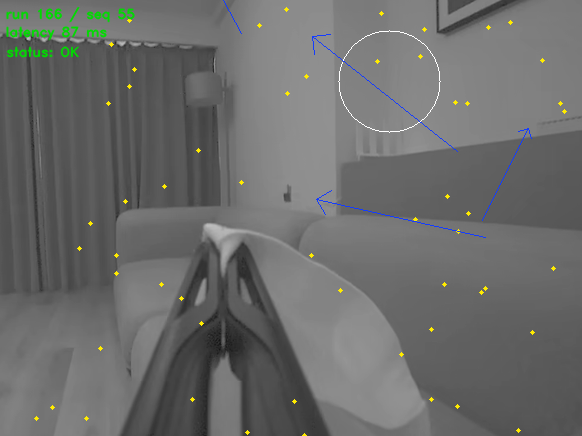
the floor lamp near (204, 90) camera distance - 2.98 meters
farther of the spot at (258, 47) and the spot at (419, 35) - the spot at (258, 47)
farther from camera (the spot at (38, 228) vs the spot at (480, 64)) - the spot at (38, 228)
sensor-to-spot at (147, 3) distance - 3.15 meters
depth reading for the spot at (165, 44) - 3.32 meters
